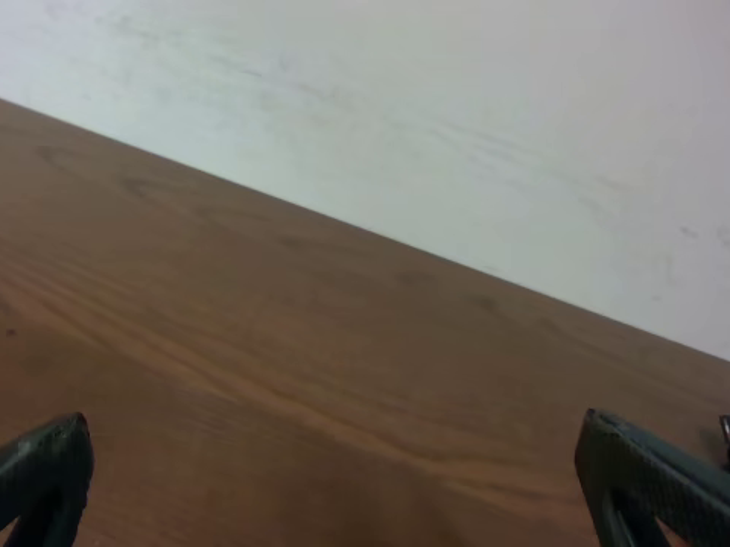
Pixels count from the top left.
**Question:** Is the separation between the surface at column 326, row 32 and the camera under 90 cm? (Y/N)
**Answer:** Y

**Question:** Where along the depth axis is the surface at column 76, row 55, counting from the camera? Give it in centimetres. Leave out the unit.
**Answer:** 59.4

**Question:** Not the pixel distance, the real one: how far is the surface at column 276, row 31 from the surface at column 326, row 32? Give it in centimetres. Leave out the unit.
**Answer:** 5.8

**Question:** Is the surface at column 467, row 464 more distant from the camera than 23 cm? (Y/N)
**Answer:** Y

